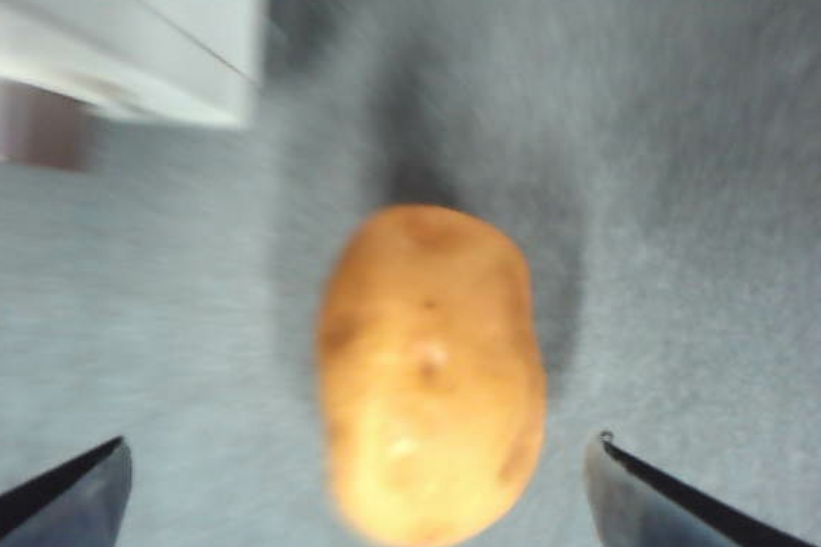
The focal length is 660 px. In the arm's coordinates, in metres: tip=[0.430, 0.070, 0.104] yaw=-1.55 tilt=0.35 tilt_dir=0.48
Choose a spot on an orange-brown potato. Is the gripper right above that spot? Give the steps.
Orange-brown potato: pixel (430, 375)
Going straight down, the gripper lands at: (378, 433)
Gap right in the picture: about 0.012 m
Gap up in the picture: about 0.014 m
Picture right, in the arm's axes = (cos(yaw), sin(yaw)) = (cos(-1.55), sin(-1.55)) = (0.021, -1.000)
Picture up, in the arm's axes = (-sin(yaw), cos(yaw)) = (1.000, 0.021)
Move = gap right * picture right + gap up * picture up = 0.012 * (0.021, -1.000) + 0.014 * (1.000, 0.021) = (0.014, -0.012) m
New position = tip + move = (0.430, 0.070) + (0.014, -0.012) = (0.444, 0.058) m
Distance to move = sqrt(0.014^2 + (-0.012)^2) = 0.018 m
Lined up (within 0.02 m)? 0.018 < 0.02, so yes
